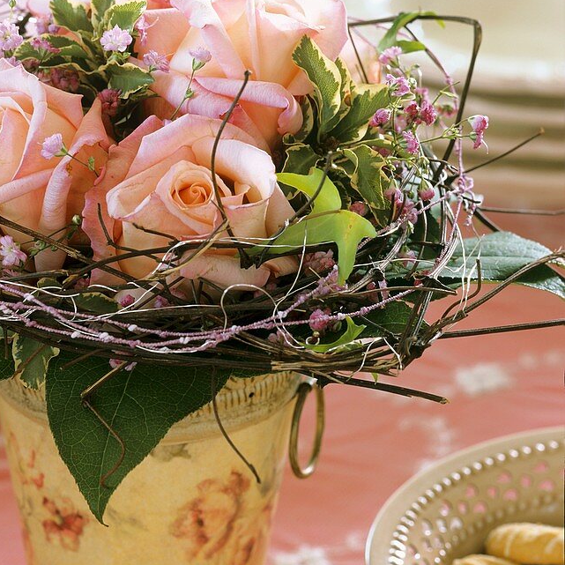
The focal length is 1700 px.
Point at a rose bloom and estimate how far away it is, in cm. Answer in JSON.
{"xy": [186, 200], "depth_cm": 50.0}
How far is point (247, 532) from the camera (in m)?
0.592
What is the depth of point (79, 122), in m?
0.516
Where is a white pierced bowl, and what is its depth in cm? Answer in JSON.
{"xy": [457, 532], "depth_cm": 62.2}
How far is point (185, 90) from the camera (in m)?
0.509
